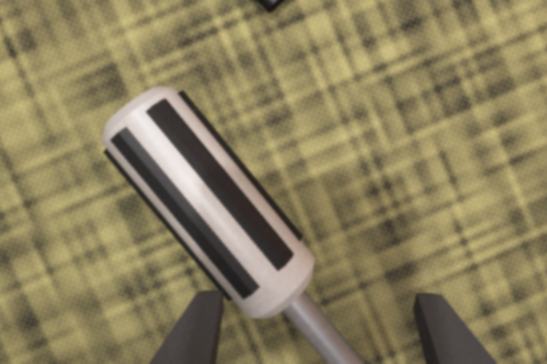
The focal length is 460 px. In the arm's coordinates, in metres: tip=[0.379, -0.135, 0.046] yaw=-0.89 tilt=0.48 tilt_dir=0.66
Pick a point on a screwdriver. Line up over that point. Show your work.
Screwdriver: pixel (220, 213)
Where the gripper would land: (313, 268)
Gap right in the image ≈ -0.027 m
Gap up in the image ≈ 0.025 m
Image right, in the arm's axes = (cos(yaw), sin(yaw)) = (cos(-0.89), sin(-0.89)) = (0.629, -0.777)
Image up, in the arm's axes = (-sin(yaw), cos(yaw)) = (0.777, 0.629)
Move = gap right × image right + gap up × image up = -0.027 × (0.629, -0.777) + 0.025 × (0.777, 0.629) = (0.002, 0.037) m
New position = tip + move = (0.379, -0.135) + (0.002, 0.037) = (0.381, -0.098) m
Length of the move = √(0.002² + 0.037²) = 0.037 m
Lined up before moving (within 0.02 m)? 0.037 ≥ 0.02, so no
